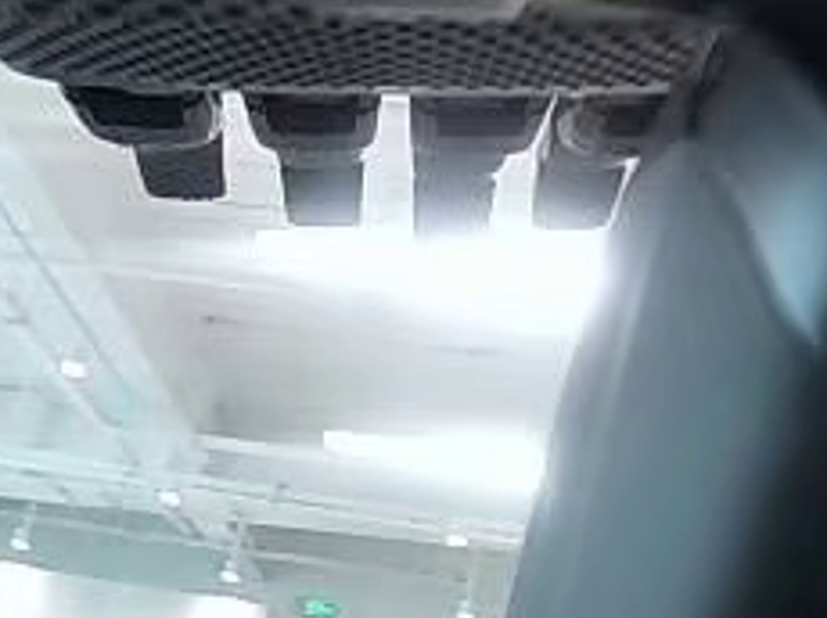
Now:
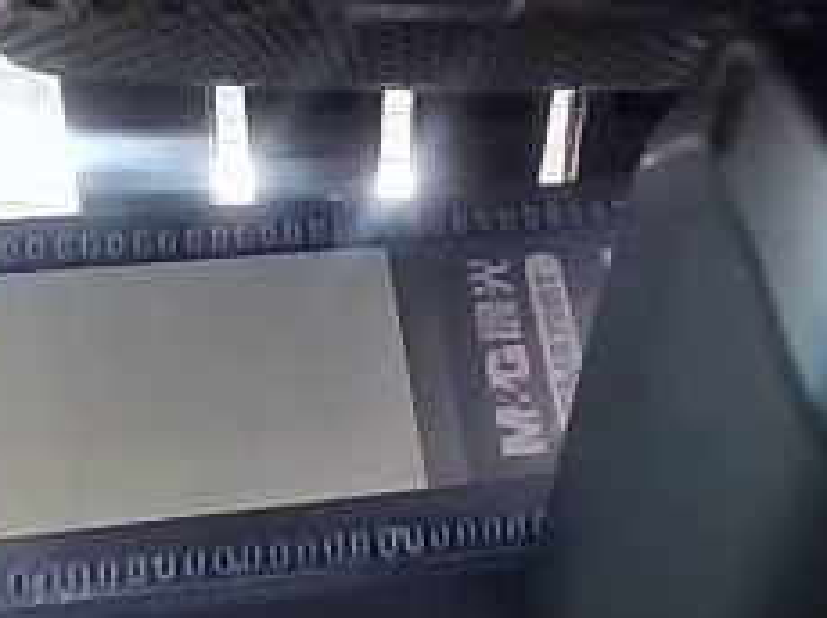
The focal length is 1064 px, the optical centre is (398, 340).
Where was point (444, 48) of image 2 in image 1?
on the gripper
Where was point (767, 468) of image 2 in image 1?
on the gripper
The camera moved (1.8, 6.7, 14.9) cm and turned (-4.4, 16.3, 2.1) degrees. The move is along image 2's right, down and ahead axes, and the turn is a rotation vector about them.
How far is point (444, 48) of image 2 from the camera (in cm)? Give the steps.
Match in image 1: it moves with the camera, so can't triangulate
Depth ~ 6.5 cm
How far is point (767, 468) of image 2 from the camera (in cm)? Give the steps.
Match in image 1: it moves with the camera, so can't triangulate
Depth ~ 4.4 cm
